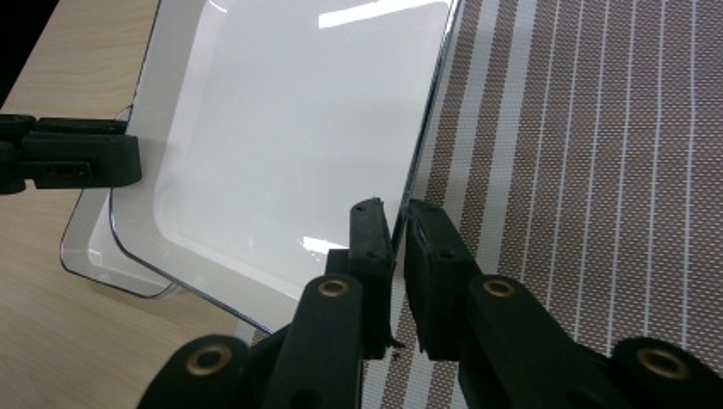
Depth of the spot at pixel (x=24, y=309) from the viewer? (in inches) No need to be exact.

approximately 13 inches

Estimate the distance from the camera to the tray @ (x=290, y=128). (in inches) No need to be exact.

approximately 6 inches

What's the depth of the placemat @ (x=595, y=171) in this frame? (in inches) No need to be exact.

approximately 7 inches

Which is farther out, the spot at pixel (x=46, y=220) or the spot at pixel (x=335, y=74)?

the spot at pixel (x=46, y=220)

